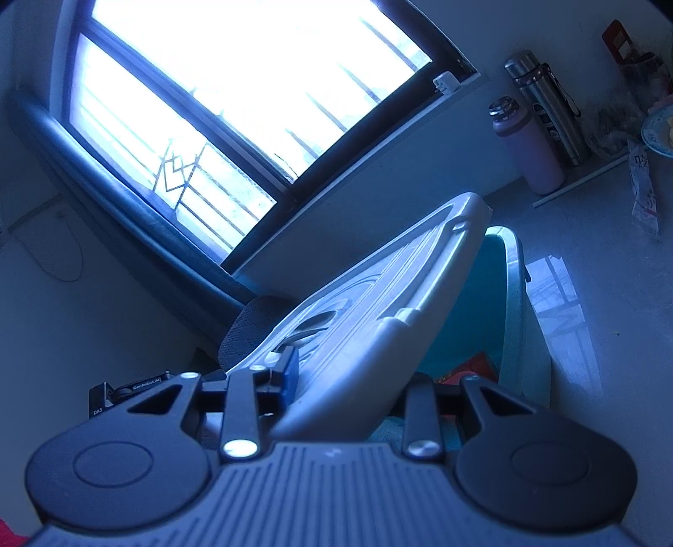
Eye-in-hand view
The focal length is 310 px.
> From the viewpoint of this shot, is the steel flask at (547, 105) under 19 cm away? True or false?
False.
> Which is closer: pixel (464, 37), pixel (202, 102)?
The nearer one is pixel (464, 37).
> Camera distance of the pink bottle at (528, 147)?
Looks like 41.9 cm.
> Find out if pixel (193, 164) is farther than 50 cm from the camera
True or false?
True.
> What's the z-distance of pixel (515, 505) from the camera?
3.5 cm.
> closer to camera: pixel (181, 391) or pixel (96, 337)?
Should be pixel (181, 391).
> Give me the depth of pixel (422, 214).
74.5 cm.
